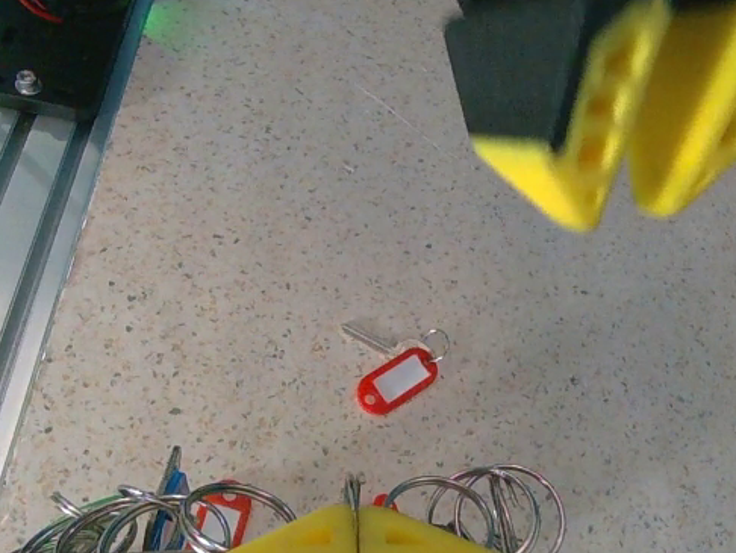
Input: Estimate the real-world distance between the spot at pixel 458,238 and the spot at pixel 491,250. [meters] Round it. Leave out the unit.
Output: 0.02
Input: Could you figure out which of the spot at pixel 458,238 and the spot at pixel 383,371 is farther away?
Output: spot at pixel 458,238
Input: What depth does the camera see the spot at pixel 161,65 at, in meters? Round it. Leave out the unit.
Output: 0.38
Input: Estimate the camera's range to the spot at pixel 694,432. [meters] Round it. Leave out the unit.
Output: 0.35
